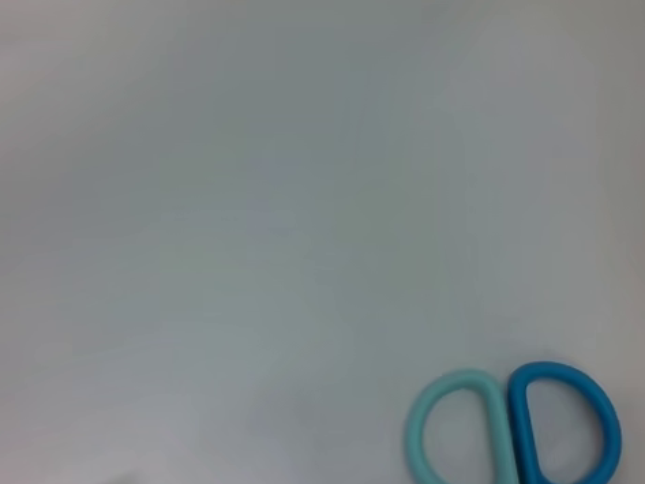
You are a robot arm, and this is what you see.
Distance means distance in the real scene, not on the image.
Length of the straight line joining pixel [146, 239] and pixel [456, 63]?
Close to 10.6cm.
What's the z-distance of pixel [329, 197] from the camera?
I'd say 23.2cm.
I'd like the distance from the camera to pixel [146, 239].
Approximately 22.5cm.
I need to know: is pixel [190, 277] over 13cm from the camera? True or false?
true
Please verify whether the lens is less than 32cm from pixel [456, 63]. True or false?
true
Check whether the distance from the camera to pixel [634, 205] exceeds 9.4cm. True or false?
true
